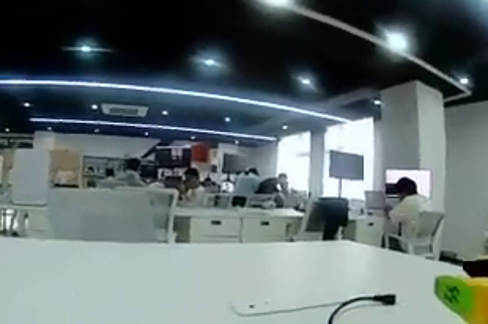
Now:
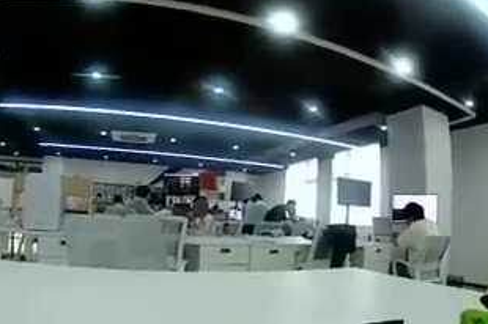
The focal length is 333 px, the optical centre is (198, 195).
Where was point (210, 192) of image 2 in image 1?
[201, 164]
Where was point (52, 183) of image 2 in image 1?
[42, 158]
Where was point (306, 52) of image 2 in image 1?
[300, 26]
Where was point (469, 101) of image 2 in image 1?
[464, 78]
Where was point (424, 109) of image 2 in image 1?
[418, 85]
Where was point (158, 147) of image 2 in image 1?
[149, 120]
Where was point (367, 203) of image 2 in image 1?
[360, 177]
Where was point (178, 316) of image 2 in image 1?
[166, 290]
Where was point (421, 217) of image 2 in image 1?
[414, 193]
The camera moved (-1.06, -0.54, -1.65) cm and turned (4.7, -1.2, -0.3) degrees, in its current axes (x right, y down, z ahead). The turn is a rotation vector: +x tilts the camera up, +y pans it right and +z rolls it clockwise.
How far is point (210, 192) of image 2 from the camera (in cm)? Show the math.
In image 1: (201, 164)
Lens distortion: small
Corrected for the turn = (201, 164) rotated by (-4.7, 1.2, 0.3) degrees = (208, 191)
Shift in x = 208 - 210 = -2 px, too small to triangulate
Depth by eye ~ 562.1 cm
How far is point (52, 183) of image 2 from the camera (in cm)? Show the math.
In image 1: (42, 158)
Lens distortion: too large to triangulate
Depth by eye ~ 220.5 cm
